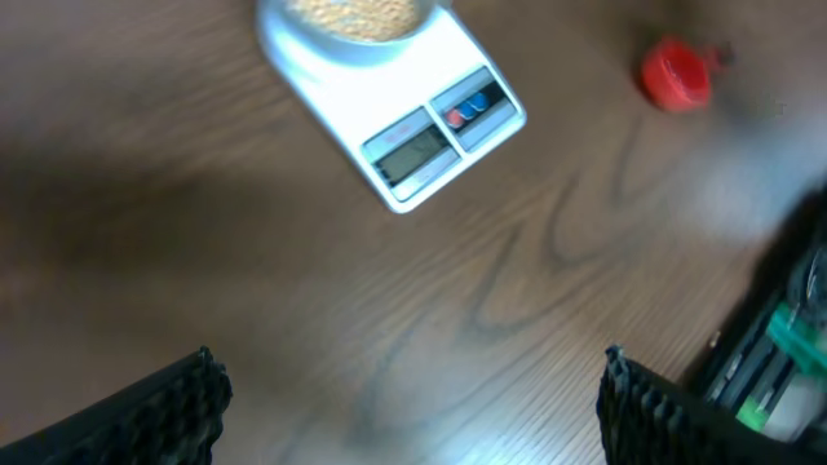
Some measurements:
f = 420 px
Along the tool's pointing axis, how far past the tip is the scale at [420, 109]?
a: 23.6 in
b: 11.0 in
b
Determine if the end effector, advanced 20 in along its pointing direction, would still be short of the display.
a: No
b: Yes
a
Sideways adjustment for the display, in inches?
right: 0.3 in
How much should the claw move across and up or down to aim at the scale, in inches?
right: 0.1 in and up: 0.5 in
